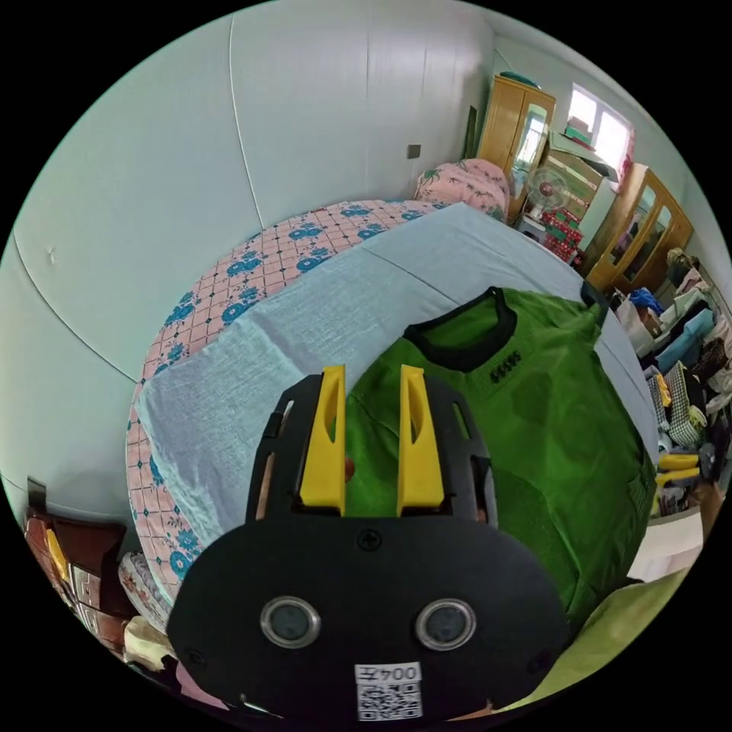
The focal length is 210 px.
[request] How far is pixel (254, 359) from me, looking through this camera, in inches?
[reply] 10.9 in
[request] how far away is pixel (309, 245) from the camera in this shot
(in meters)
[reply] 0.416 m
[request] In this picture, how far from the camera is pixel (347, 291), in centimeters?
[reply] 33.9 cm
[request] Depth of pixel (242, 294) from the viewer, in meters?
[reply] 0.343 m
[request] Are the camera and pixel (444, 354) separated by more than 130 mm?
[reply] yes
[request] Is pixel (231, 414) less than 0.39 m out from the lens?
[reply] yes
